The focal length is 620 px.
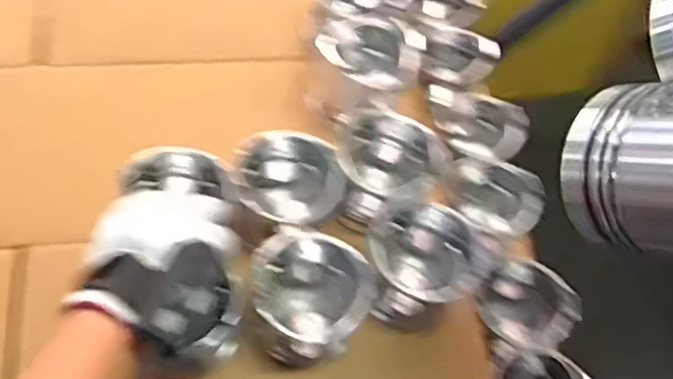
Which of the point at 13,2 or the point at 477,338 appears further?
the point at 13,2

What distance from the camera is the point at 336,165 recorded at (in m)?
0.538

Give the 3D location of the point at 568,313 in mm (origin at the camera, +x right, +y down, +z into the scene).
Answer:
(215, 117, 602)

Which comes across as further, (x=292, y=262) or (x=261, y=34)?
(x=261, y=34)

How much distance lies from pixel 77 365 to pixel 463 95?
0.557 m

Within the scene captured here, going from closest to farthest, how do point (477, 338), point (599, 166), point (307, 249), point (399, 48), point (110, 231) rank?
1. point (599, 166)
2. point (110, 231)
3. point (307, 249)
4. point (477, 338)
5. point (399, 48)

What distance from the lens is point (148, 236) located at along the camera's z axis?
416mm

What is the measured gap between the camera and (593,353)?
1.572 metres

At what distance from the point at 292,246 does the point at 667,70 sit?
0.923 ft

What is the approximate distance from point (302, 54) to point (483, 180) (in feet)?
0.782

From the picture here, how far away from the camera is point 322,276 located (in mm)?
533

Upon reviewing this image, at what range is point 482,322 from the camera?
1.915 ft

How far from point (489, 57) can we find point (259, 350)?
1.502 ft

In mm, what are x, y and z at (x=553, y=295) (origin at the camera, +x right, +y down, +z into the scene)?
(211, 104, 631)

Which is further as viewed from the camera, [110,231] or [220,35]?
[220,35]

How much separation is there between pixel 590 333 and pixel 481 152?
3.450 ft

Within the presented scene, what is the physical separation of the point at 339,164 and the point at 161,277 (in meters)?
0.202

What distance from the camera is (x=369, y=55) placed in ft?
2.139

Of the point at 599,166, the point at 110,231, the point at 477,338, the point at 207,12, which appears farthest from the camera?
the point at 207,12

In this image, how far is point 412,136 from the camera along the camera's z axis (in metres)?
0.583

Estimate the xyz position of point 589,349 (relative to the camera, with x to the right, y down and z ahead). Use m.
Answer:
(0.614, 0.394, 1.579)

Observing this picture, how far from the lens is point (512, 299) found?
2.114 ft

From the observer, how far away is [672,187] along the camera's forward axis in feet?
1.049
